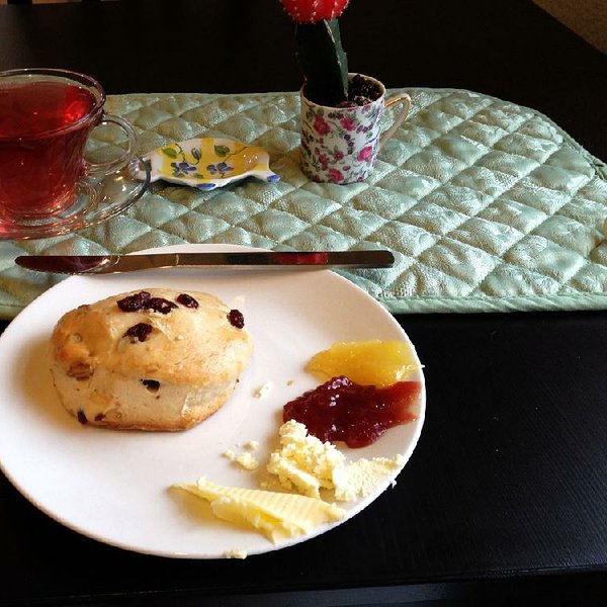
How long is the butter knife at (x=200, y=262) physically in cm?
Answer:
19.5
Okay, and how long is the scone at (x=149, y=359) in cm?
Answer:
9.1
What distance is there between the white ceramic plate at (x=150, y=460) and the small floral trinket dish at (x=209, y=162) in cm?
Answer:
25.6
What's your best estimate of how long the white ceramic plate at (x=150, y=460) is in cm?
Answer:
18.6
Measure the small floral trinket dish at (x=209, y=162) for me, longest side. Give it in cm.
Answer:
7.6
